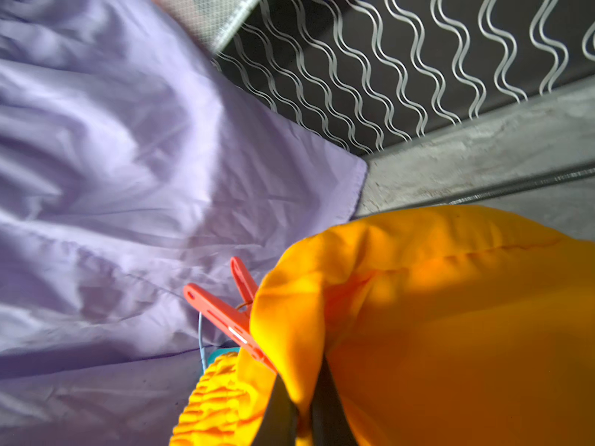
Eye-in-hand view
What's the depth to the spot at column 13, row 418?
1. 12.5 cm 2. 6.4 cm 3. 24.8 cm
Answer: 3
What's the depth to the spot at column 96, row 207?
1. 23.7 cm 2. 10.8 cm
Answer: 1
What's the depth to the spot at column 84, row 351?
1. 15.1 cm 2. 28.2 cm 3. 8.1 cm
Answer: 2
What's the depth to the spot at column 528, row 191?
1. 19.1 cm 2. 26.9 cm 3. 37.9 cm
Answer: 2
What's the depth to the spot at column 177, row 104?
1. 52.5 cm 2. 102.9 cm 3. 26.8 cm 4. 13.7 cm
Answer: 3
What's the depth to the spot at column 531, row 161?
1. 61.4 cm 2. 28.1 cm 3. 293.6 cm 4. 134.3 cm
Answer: 2
